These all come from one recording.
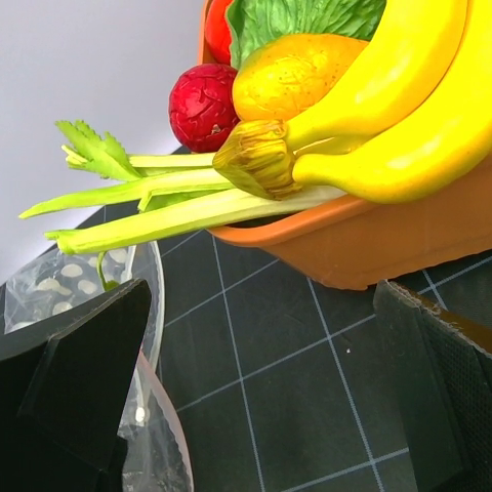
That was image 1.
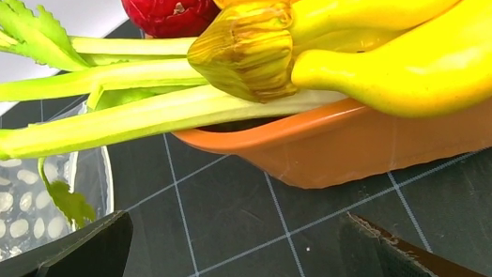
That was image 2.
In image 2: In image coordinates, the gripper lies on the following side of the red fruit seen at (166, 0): right.
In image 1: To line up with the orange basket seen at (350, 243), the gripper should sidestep right.
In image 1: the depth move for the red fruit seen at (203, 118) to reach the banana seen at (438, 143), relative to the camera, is closer
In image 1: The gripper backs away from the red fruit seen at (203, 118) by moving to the right.
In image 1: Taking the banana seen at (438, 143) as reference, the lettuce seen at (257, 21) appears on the left side in the photo.
